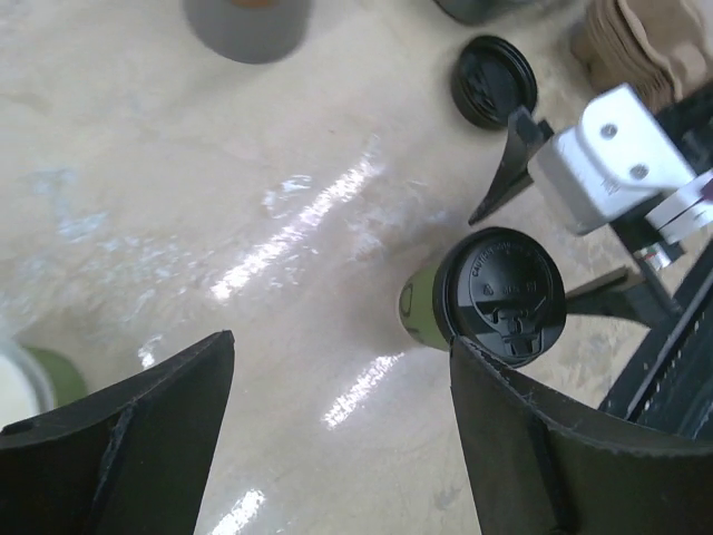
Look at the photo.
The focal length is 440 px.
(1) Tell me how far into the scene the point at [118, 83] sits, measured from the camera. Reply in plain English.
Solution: The camera is 12.9 inches from the point at [118, 83].
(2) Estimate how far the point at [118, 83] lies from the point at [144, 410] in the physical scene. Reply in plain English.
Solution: The distance is about 12.9 inches.
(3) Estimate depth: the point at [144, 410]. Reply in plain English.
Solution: Roughly 3.4 inches.
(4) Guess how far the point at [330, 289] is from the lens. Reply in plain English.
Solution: Around 13.9 inches.
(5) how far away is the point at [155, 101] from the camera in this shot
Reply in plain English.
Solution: Estimated at 13.1 inches.
